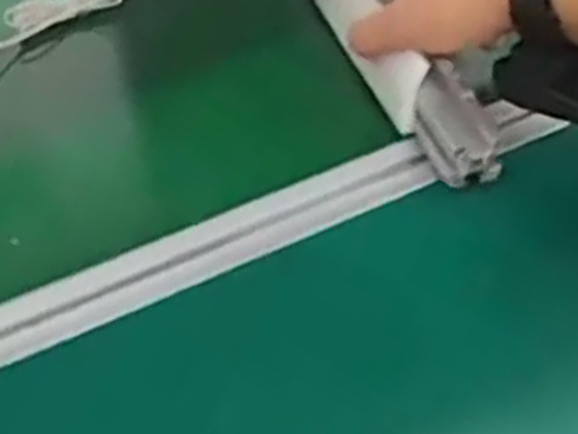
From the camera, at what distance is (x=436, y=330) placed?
50.4cm

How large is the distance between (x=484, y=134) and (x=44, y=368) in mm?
263

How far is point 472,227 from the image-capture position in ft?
1.769

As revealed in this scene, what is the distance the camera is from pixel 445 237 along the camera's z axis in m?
0.535

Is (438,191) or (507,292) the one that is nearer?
(507,292)

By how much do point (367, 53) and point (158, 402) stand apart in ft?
0.801

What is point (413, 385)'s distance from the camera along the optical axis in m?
0.506

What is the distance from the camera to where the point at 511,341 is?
0.497m

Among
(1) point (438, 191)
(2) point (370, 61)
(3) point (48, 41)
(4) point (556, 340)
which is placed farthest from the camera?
(3) point (48, 41)

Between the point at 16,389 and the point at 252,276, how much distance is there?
129mm

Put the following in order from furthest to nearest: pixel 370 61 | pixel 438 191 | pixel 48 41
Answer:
1. pixel 48 41
2. pixel 370 61
3. pixel 438 191

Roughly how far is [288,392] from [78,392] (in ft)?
0.342

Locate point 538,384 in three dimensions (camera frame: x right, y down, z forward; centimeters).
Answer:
(12.0, 8.0, 49.4)

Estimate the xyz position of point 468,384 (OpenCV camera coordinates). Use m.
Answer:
(0.088, 0.082, 0.502)

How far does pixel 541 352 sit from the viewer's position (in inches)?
19.45

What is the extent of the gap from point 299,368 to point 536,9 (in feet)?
0.745

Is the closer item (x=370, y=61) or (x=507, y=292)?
(x=507, y=292)

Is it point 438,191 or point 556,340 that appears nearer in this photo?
point 556,340

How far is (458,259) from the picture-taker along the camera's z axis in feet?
1.719

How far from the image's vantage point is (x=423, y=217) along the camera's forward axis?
54.4 centimetres

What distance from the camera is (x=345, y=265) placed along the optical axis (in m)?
0.516

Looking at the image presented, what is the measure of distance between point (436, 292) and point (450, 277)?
1.3 cm

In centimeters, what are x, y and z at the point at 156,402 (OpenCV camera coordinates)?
(-6.6, 9.3, 51.4)
